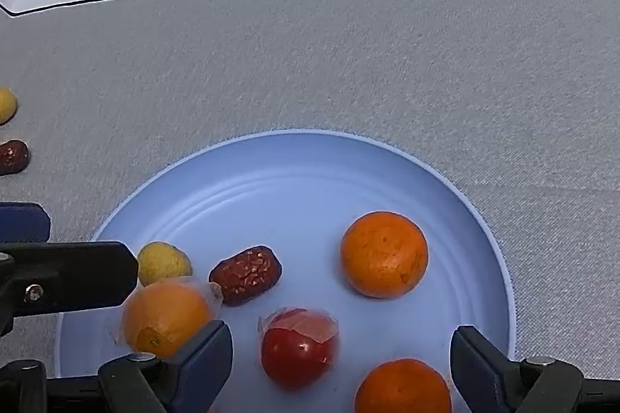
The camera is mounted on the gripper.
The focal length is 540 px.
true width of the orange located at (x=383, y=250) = 3.8 cm
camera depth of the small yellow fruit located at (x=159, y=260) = 23.4 cm
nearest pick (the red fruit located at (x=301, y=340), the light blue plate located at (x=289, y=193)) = the red fruit
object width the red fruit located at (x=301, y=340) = 3.1 cm
